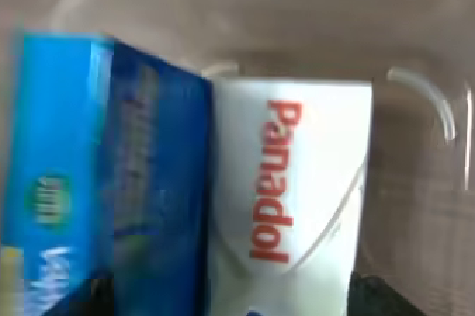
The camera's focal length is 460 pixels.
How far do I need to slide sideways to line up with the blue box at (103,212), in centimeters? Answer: Roughly 2.8 cm to the left.
